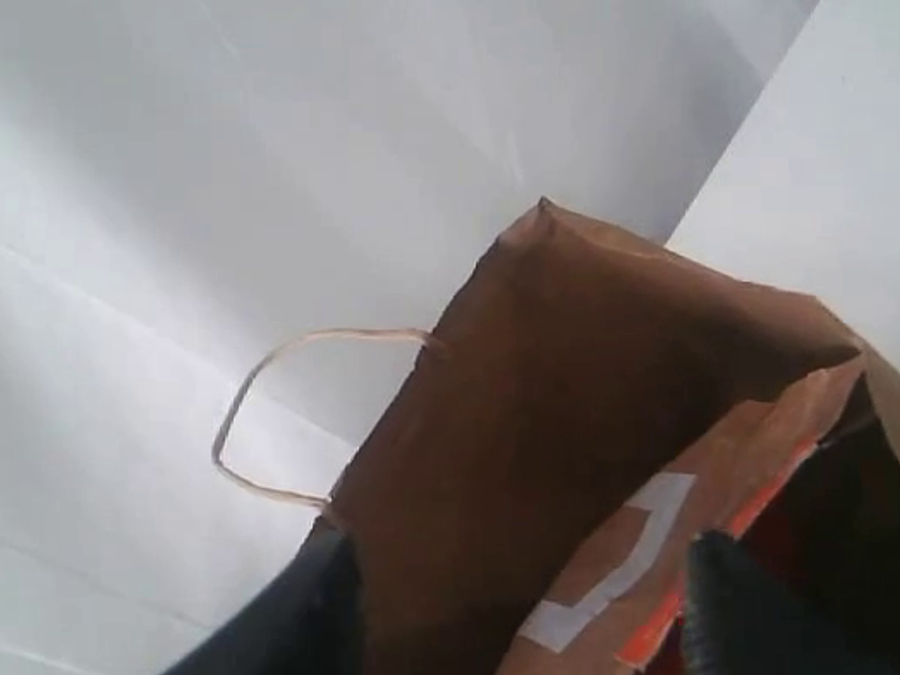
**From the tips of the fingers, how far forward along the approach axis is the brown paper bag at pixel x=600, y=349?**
21 centimeters.

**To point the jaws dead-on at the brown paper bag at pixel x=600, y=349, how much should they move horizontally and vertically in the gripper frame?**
3 centimeters right, 4 centimeters down.

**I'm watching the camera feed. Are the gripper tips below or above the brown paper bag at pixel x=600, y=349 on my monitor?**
Below.

